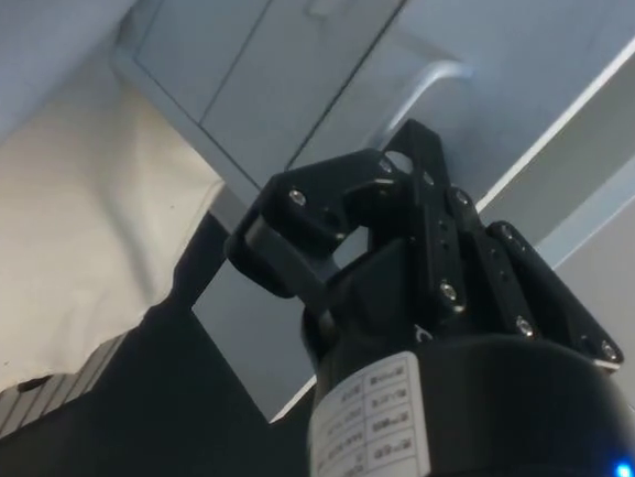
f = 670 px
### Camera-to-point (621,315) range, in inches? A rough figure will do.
48

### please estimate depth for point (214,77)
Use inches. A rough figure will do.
19

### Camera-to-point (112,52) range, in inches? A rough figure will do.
20

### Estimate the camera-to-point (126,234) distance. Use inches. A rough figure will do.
30

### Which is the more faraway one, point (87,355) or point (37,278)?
point (87,355)

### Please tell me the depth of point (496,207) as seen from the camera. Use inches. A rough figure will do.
15

